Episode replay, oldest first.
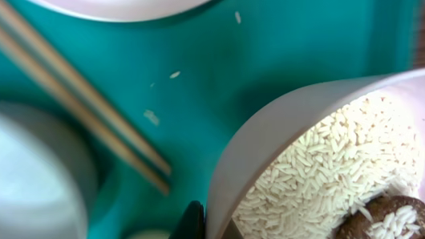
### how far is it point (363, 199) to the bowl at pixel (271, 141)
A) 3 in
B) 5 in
A)

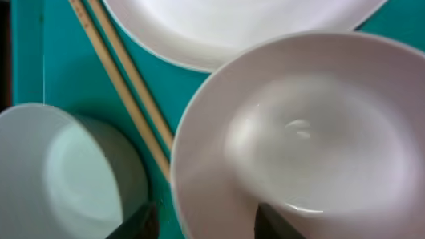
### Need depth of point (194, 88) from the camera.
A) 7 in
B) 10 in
A)

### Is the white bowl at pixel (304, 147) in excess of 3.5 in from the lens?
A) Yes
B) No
A)

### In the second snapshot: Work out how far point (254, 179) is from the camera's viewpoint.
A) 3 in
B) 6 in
B)

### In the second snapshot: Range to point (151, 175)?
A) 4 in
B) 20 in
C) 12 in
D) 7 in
D)

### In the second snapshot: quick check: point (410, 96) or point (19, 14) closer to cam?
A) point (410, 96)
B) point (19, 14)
A)

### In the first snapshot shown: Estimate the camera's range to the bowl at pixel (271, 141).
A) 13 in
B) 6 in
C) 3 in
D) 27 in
C)

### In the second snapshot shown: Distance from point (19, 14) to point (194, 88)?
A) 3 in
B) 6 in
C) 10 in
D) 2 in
B)

